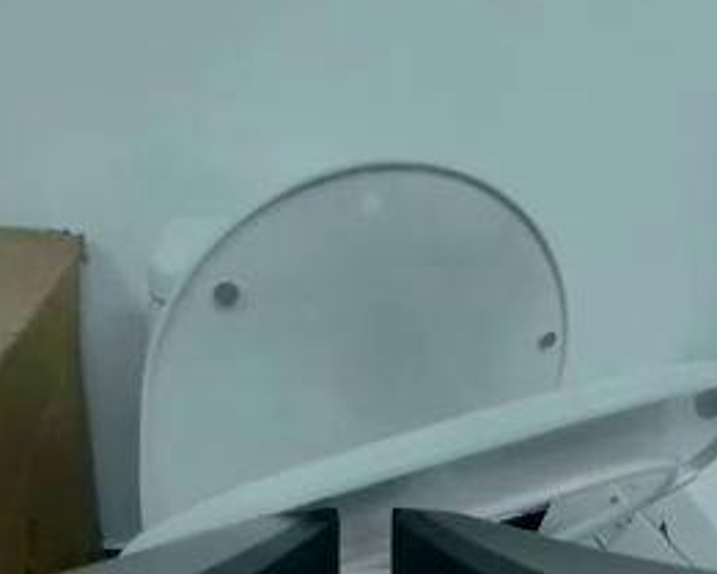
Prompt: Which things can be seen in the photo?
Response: Toilet lid, raised seat, cardboard box, wall, gripper fingers

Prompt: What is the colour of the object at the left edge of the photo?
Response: The object at the left edge is brown.

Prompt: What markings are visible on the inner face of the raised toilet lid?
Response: Two dark grey round spots

Prompt: Is the surface at (174, 193) nearer to the camera than the lid at (355, 322), or the other way round?
Response: lid at (355, 322)

